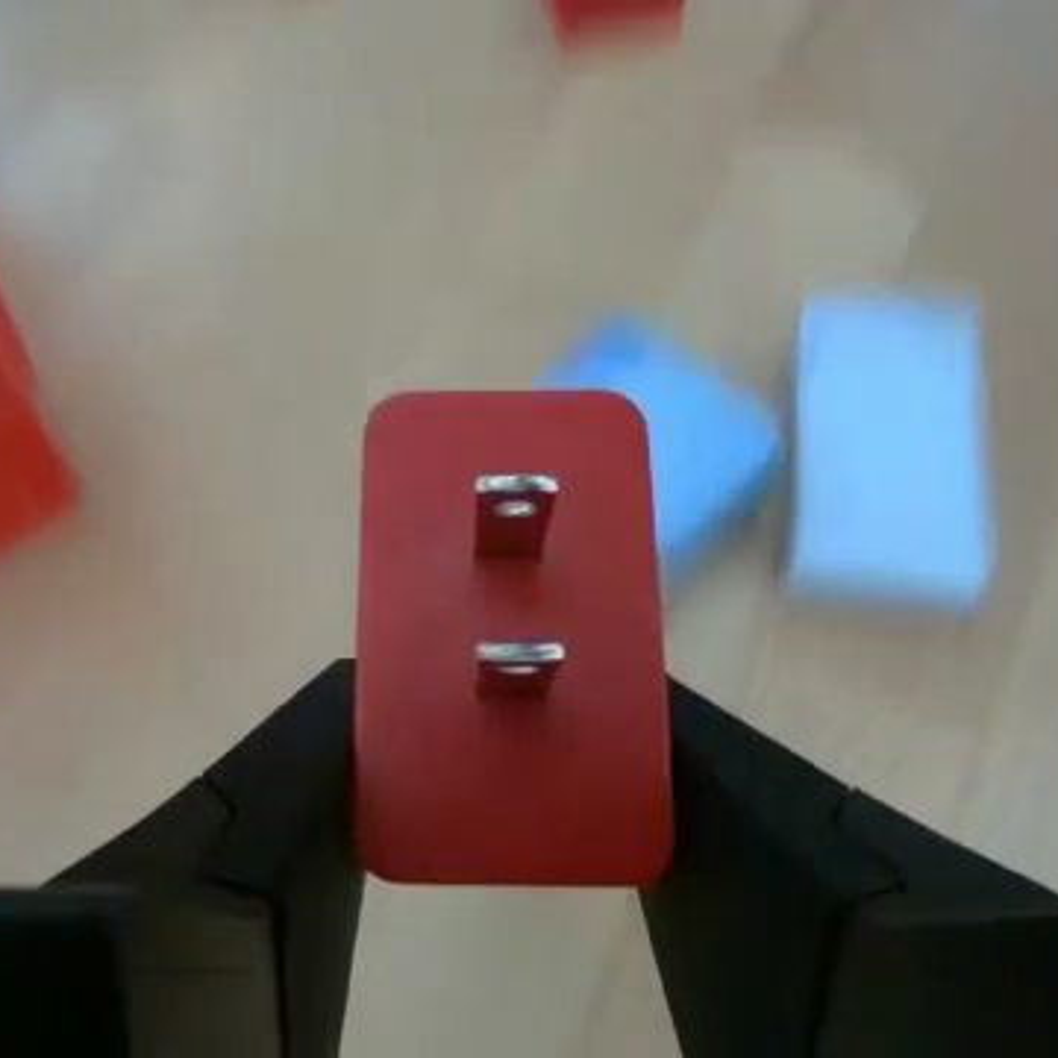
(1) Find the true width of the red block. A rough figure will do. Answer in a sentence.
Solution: Side to side, the width of the red block is about 3 cm.
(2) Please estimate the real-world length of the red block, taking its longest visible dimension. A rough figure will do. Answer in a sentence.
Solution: The longest measurement of the red block is around 4 cm.
